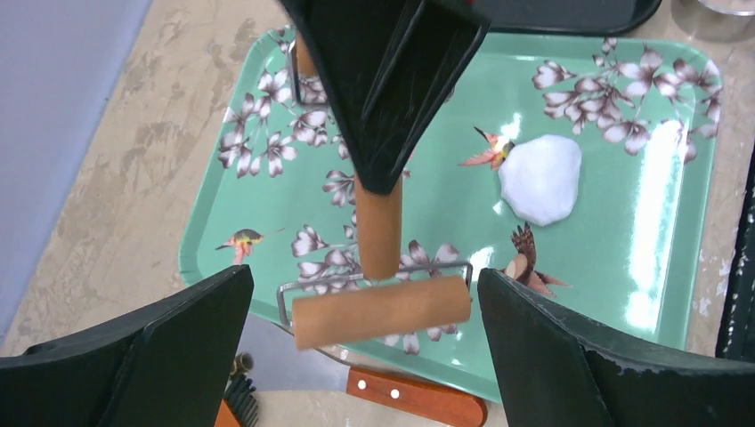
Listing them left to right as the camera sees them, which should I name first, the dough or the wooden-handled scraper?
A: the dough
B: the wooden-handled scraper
B
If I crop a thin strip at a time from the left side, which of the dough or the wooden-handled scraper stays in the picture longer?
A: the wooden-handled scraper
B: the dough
B
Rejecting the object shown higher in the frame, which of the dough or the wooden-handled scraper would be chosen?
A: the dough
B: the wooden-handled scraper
B
